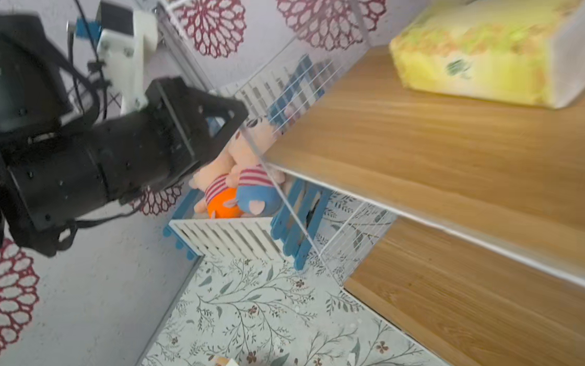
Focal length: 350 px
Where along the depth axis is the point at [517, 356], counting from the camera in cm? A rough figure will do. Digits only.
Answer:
36
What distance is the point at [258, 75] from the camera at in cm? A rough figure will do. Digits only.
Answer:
70
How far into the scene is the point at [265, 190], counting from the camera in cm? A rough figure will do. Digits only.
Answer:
61
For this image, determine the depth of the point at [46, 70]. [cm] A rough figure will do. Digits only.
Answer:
22
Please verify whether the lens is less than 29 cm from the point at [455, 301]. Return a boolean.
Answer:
false
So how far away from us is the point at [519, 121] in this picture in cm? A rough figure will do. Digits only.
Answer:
24
